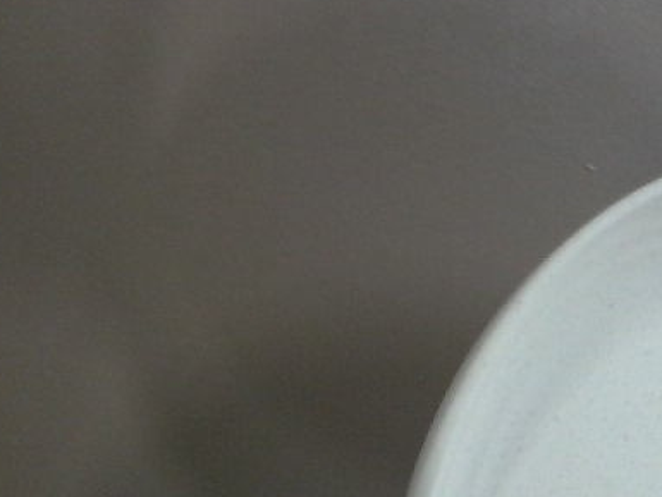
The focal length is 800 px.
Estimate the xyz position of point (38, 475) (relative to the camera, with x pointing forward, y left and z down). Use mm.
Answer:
(216, 78, 61)

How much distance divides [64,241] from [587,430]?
5.56 inches

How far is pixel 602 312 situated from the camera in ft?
0.596

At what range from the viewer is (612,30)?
26.1 cm

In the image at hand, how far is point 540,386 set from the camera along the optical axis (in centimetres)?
17.5

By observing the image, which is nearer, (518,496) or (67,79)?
(518,496)

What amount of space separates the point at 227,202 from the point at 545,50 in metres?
0.113

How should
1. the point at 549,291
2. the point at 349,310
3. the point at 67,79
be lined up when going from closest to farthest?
the point at 549,291, the point at 67,79, the point at 349,310

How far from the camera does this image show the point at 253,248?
0.754 feet

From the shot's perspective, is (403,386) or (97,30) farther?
(403,386)

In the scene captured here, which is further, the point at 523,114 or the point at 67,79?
the point at 523,114

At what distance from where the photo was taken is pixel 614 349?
0.186 metres

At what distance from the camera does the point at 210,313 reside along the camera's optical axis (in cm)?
22.7

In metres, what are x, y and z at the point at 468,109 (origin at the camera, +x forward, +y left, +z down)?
(0.247, -0.043, -0.043)

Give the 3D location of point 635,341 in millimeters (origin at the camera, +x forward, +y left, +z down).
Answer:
(188, -71, 22)

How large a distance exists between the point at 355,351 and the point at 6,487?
0.101 m

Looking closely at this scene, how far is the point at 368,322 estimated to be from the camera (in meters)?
0.237

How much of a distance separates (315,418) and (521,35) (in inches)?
5.31

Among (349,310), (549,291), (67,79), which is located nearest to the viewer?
(549,291)

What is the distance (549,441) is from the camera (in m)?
0.178

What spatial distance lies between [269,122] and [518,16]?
0.290 ft

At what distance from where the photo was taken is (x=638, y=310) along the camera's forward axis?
0.188m

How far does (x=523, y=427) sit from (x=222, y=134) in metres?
0.114
